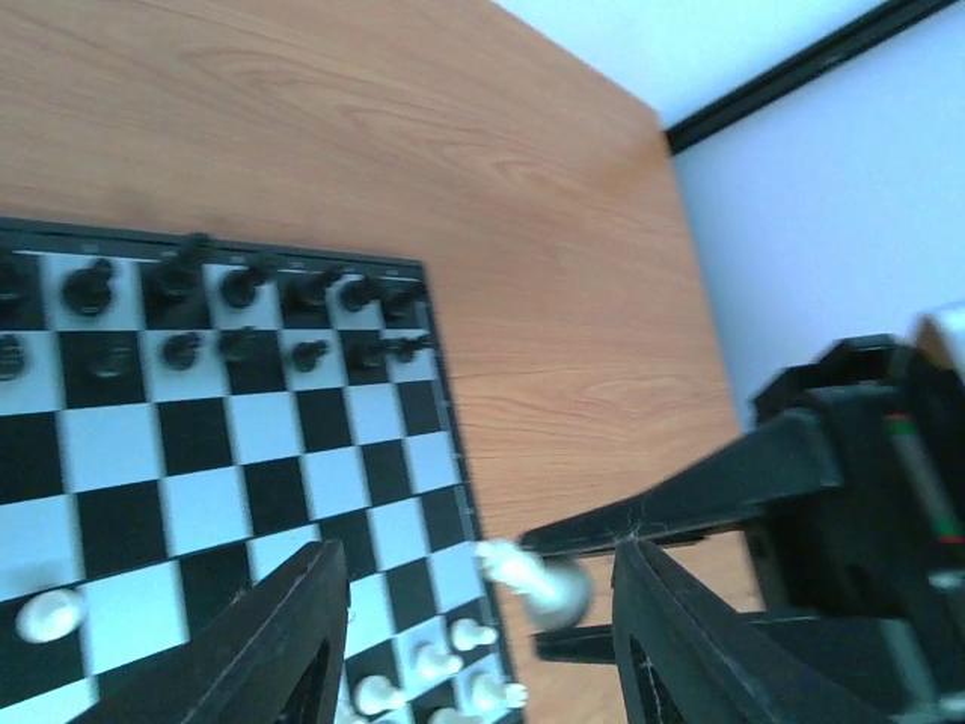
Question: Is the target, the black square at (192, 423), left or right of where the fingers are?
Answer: From what I can see, left.

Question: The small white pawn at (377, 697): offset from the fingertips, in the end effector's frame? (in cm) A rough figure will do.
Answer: You'd move 5 centimeters left, 18 centimeters down and 11 centimeters forward.

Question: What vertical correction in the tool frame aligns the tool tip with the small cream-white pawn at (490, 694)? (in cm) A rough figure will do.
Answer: It's 22 centimeters down in the gripper's frame.

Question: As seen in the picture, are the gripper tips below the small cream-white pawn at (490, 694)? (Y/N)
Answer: N.

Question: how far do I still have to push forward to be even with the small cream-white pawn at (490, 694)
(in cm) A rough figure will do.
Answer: Looks like 13 centimeters.

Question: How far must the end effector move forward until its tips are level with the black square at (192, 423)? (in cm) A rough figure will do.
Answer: Roughly 15 centimeters.

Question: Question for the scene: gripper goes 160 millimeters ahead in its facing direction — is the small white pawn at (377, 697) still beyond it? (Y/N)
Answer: N

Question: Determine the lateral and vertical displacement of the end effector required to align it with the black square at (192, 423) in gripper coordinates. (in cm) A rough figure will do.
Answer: In the tool frame, pointing the fingers straight at the black square at (192, 423) calls for a shift of 12 centimeters left and 6 centimeters down.

